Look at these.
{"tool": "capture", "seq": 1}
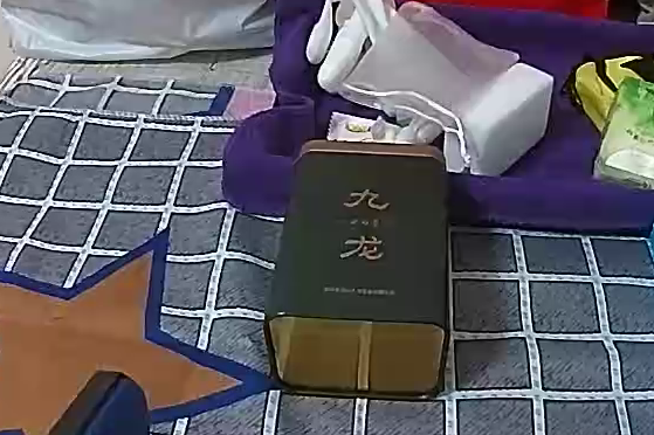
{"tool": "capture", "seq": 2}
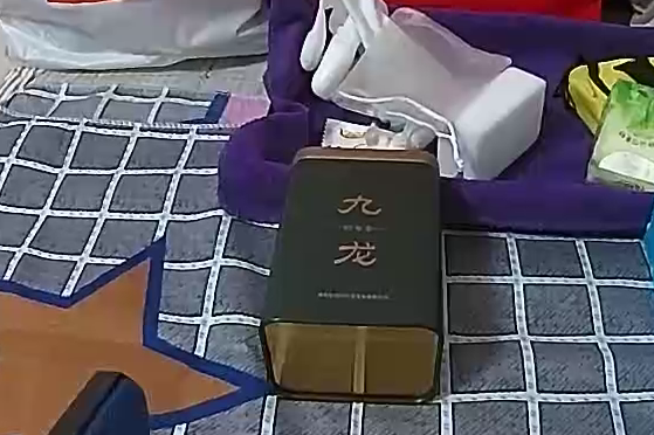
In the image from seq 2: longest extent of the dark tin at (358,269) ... 0.13 m.
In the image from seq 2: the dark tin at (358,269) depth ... 0.32 m.
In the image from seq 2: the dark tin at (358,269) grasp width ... 0.08 m.
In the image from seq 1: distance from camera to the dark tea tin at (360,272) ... 0.32 m.
